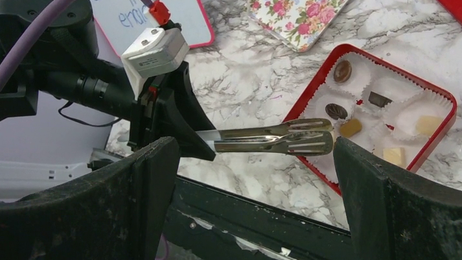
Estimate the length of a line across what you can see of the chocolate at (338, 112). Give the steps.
True size: about 3.7 cm
Opposite edges: (325, 106), (346, 117)
Size in the image = sqrt((346 - 325)^2 + (117 - 106)^2) = 24 px
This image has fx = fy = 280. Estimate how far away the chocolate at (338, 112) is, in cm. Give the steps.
Distance = focal length * true size / size in the image = 280 * 3.7 / 24 = 43.2 cm
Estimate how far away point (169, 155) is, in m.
0.135
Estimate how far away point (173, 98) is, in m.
0.296
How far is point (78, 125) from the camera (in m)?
0.796
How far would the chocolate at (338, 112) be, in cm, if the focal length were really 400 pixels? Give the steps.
Distance = focal length * true size / size in the image = 400 * 3.7 / 24 = 61.7 cm
